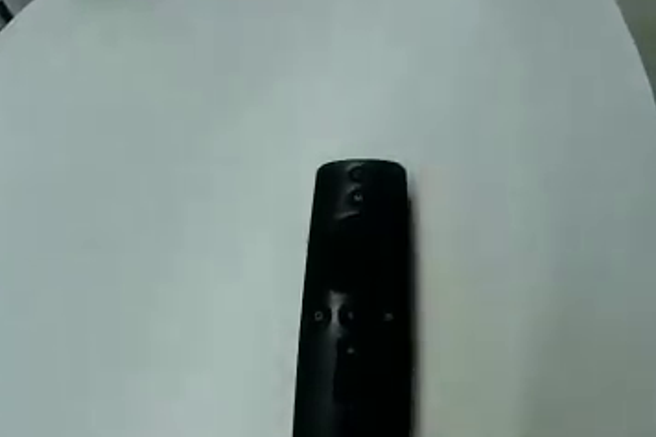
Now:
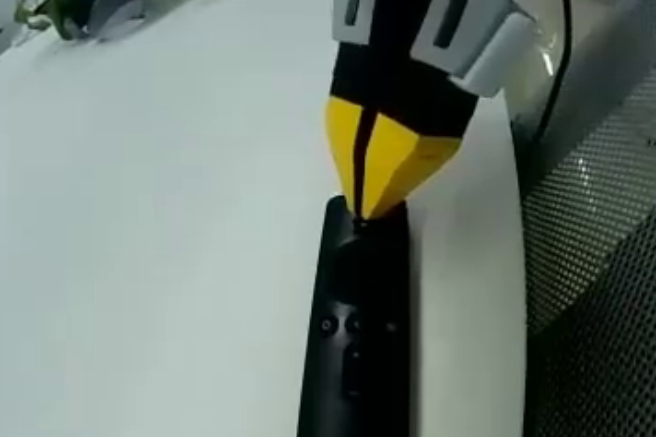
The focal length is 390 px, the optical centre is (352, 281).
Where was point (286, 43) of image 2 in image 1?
out of view
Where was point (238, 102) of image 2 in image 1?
[364, 47]
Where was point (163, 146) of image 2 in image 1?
[279, 95]
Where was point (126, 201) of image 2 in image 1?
[243, 163]
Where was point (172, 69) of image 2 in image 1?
[265, 2]
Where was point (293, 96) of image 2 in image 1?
[429, 48]
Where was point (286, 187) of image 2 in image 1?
[448, 161]
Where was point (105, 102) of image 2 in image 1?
[187, 38]
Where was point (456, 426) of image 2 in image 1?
out of view
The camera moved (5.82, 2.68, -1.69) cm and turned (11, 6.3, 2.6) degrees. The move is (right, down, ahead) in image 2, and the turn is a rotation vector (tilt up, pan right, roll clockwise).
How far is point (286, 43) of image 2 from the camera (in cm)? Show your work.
Match in image 1: out of view, so can't triangulate
Depth by eye ~ 30.1 cm
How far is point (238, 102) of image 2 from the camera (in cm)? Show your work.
Match in image 1: (364, 47)
Lens distortion: too large to triangulate
Depth by eye ~ 24.8 cm
